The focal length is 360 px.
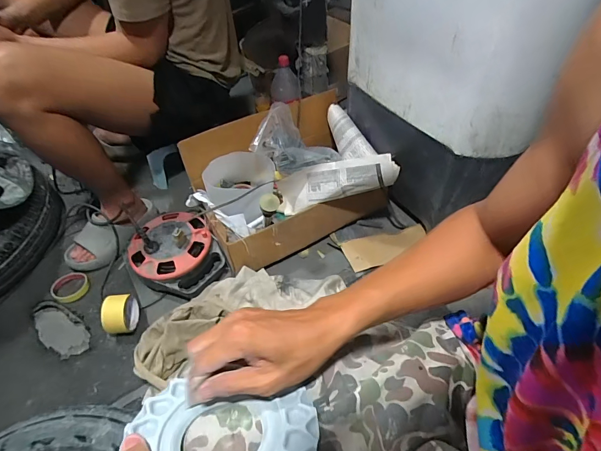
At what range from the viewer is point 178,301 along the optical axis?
881 mm

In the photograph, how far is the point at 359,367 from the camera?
0.384 m

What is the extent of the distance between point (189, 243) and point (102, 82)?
0.398m

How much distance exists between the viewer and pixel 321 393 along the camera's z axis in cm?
35.2

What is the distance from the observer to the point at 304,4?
81.3 centimetres

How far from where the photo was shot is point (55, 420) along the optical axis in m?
0.552

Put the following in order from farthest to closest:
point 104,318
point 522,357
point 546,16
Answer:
point 104,318, point 546,16, point 522,357

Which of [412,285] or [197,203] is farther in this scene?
[197,203]

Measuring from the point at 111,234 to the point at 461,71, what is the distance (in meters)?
0.885

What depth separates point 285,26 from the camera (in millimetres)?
1142

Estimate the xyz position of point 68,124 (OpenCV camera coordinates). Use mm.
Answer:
(-461, -201, 694)

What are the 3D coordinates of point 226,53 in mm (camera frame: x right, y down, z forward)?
(-193, -444, 921)

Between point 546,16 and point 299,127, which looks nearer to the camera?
point 546,16

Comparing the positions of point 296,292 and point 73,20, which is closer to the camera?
point 296,292

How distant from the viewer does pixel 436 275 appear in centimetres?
38.1

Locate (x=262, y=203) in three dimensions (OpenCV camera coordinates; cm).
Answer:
(-8.2, -4.6, 76.7)

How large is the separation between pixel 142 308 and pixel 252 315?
638 millimetres

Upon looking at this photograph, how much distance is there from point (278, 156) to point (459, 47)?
435mm

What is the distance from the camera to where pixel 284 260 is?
93.2cm

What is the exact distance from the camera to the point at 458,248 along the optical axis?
38.6 centimetres

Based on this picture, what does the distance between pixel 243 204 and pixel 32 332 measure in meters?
0.593

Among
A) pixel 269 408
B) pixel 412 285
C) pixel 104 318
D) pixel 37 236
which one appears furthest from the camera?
pixel 37 236

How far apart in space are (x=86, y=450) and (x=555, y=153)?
695mm
